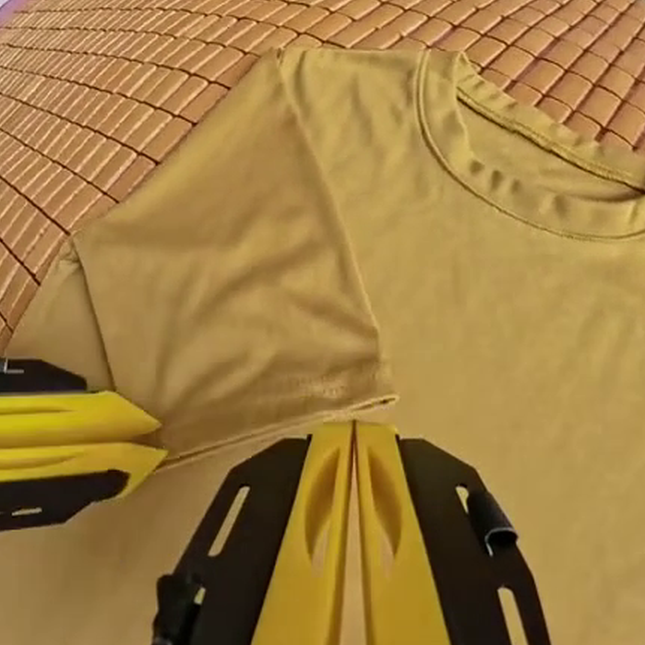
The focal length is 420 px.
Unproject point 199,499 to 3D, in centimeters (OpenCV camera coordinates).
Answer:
(-6.6, 9.0, 20.2)

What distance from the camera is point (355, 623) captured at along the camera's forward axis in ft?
0.559

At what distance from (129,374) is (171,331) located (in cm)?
3.6

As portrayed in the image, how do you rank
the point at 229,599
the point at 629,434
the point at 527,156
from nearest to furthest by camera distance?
the point at 229,599
the point at 629,434
the point at 527,156

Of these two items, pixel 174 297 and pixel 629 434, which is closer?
pixel 629 434

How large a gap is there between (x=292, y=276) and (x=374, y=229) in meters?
0.054

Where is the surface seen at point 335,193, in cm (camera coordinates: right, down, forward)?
(0.8, -7.9, 25.6)

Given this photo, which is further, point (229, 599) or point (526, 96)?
point (526, 96)

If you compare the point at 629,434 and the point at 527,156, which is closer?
the point at 629,434

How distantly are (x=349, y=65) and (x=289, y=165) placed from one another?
107 mm

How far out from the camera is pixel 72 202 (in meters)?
0.302

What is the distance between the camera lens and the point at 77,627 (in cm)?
18.7

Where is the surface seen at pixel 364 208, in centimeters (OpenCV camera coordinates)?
(2.4, -6.8, 24.9)

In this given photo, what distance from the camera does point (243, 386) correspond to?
219mm

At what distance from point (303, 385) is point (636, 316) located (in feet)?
0.622

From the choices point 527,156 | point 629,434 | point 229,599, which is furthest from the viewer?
point 527,156

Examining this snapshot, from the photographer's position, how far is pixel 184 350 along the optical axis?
233mm

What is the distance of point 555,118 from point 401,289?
0.176 metres

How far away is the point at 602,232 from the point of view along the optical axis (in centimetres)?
21.8

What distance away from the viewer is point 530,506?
17.3 centimetres

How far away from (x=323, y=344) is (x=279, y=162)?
131mm

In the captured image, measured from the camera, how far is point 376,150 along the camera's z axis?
10.40 inches

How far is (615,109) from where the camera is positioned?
0.255 m
